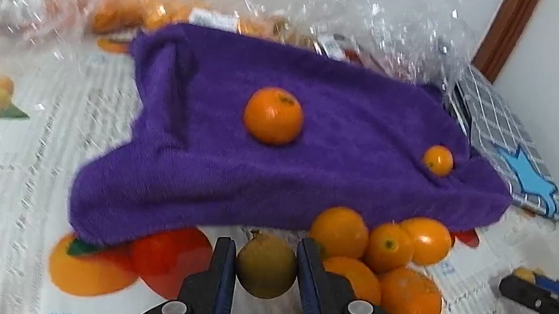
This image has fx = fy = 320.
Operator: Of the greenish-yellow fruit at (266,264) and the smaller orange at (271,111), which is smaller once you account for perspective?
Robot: the greenish-yellow fruit
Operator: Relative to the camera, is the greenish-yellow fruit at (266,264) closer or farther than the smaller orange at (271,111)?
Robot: closer
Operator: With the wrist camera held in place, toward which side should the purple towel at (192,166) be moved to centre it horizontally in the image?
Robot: right
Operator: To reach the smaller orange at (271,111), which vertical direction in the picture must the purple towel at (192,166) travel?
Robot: up
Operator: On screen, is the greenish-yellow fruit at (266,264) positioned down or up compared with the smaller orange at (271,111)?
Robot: down
